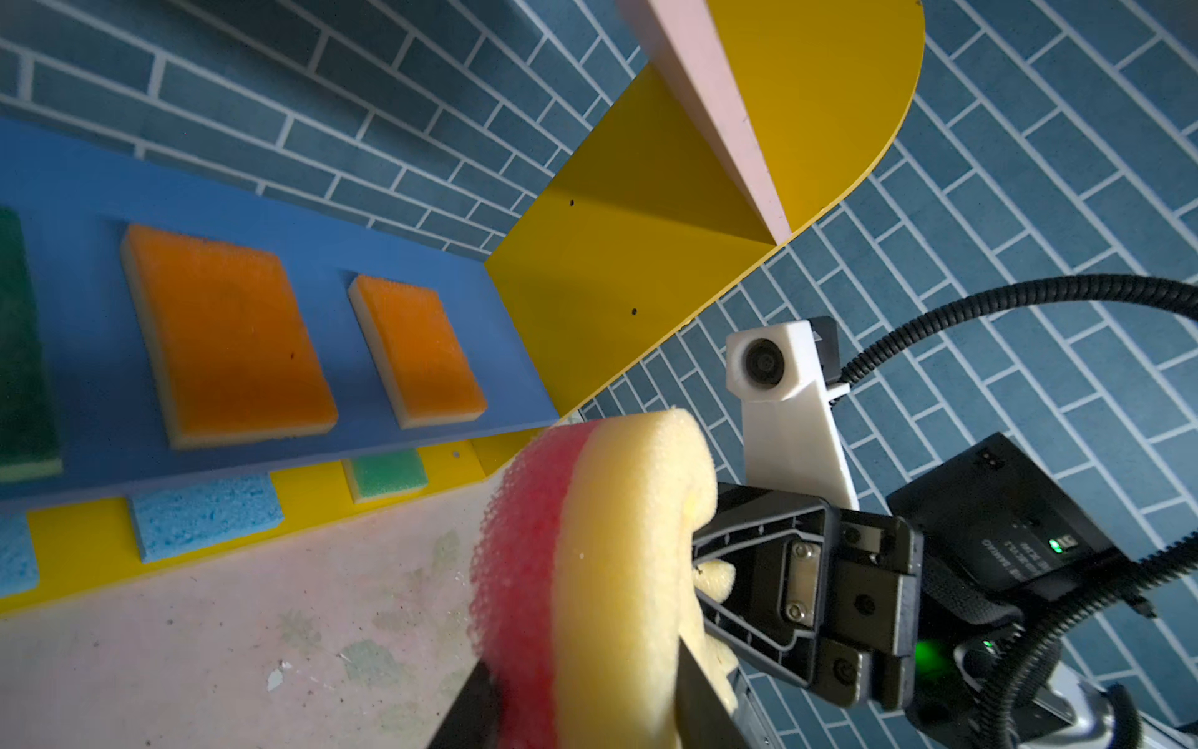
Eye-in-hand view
Query: Which half, bottom or top, does the low green sponge at (380, 477) occupy after the frame is given a three-quarter turn anticlockwise?
Result: top
Query: Would the low green sponge at (380, 477) need a longer hook than the orange sponge at (239, 378) to pull it in to the camera?
Result: yes
Query: If you swept your gaze across the photo from one side edge to the other, which edge, left or right, should you start from to reach the orange sponge at (239, 378) as late as possible?
Result: right
Query: With a depth crop keeping only points closer than some threshold, which of the low green sponge at (380, 477) or the orange sponge at (239, 378) could be kept while the other is removed?
Result: the orange sponge
